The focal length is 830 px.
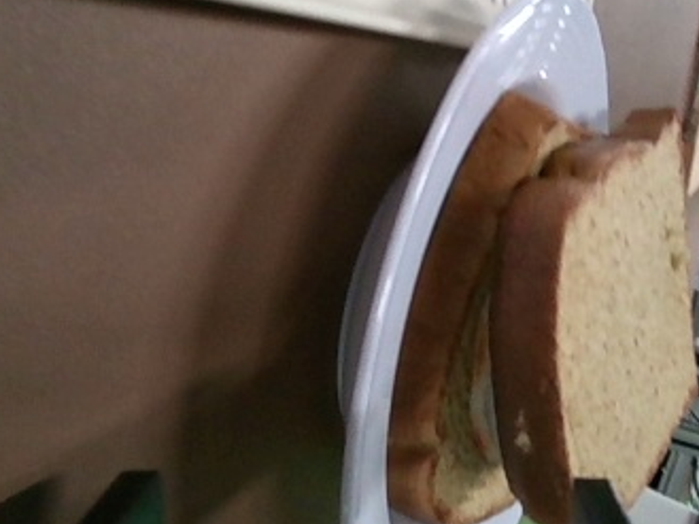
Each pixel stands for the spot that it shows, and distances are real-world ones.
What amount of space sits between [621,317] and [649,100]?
413 millimetres

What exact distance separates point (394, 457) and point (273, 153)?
0.11 m

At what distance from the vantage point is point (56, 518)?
0.15 meters

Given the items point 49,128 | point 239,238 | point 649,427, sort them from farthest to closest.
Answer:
point 649,427 → point 239,238 → point 49,128

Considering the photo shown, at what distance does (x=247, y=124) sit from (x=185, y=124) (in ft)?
0.06

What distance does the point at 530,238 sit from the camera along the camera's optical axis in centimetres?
20.9

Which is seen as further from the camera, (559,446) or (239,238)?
(559,446)

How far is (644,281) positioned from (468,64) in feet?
0.35

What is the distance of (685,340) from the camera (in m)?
0.31

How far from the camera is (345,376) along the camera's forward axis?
231mm

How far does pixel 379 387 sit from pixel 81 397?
0.212 ft

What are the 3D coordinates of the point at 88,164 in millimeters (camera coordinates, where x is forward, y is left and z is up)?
(142, 44, 17)

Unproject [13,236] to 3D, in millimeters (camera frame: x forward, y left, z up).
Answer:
(133, 52, 4)

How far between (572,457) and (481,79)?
100 millimetres

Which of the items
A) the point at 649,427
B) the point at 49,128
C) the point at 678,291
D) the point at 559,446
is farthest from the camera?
the point at 678,291

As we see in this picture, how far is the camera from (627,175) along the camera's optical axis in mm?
241

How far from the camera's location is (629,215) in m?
0.24

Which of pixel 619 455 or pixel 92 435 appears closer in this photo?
pixel 92 435

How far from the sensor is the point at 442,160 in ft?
0.62

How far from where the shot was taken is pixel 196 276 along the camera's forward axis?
0.17m

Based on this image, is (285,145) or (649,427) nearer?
(285,145)

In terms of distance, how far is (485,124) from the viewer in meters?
0.23

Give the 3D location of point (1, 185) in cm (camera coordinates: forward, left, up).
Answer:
(12.8, 5.2, 1.2)
